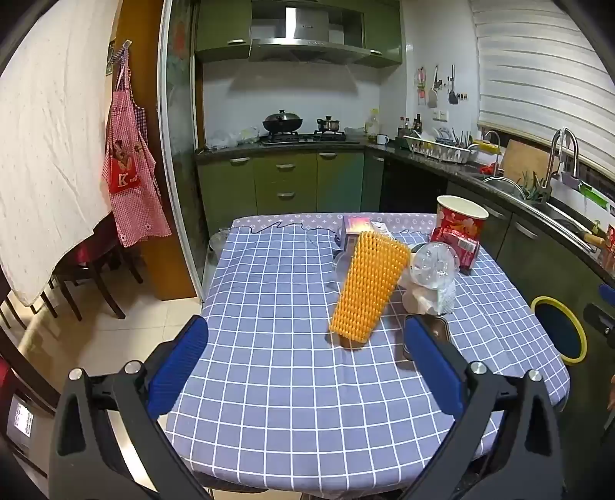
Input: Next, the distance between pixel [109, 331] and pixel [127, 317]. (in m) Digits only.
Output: 0.170
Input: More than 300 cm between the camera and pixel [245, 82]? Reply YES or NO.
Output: NO
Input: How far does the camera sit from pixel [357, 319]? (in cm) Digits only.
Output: 28.3
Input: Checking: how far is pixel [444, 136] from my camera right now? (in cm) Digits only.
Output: 140.5
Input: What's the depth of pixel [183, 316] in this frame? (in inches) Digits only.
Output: 49.0
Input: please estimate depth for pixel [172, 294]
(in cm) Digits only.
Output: 132.0
